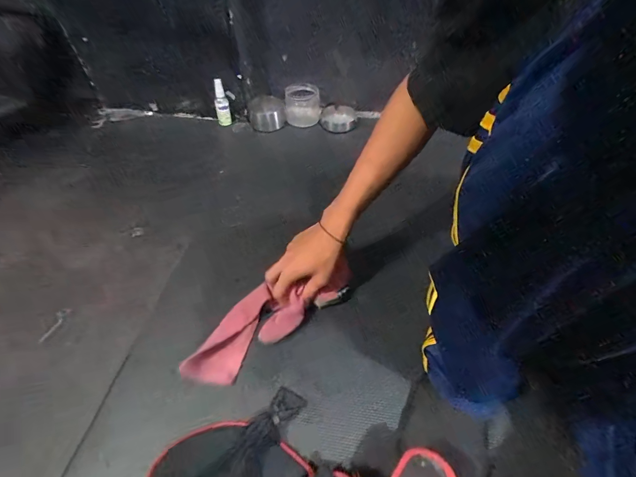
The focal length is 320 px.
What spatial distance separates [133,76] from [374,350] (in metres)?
0.785

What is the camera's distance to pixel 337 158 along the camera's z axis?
0.886 meters

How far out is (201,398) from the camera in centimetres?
42.6

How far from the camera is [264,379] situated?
44.3 centimetres

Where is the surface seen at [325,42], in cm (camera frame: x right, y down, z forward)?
(2.1, -53.1, 86.1)

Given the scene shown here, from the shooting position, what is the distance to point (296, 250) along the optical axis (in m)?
0.472

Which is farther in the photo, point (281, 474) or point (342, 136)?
point (342, 136)

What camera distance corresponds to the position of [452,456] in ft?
1.238

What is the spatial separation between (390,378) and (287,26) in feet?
2.514

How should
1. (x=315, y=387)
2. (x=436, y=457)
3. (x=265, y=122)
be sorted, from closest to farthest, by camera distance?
1. (x=436, y=457)
2. (x=315, y=387)
3. (x=265, y=122)

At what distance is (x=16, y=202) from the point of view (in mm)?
520

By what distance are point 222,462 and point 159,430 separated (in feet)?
0.335

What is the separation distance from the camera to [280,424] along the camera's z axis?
400mm

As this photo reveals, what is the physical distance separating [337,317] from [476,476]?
0.250m

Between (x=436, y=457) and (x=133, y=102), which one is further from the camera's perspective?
(x=133, y=102)

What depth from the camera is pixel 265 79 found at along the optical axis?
0.876 m

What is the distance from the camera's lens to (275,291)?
0.484m

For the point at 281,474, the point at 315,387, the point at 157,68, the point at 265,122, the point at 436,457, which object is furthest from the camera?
the point at 265,122

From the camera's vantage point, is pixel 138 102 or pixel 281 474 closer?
pixel 281 474

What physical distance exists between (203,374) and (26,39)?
28.99 inches

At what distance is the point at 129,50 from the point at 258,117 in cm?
30.3

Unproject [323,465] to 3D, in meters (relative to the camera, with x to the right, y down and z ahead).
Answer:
(0.007, 0.268, 0.375)

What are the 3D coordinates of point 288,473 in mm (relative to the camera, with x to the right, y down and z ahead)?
(-34, 268, 362)
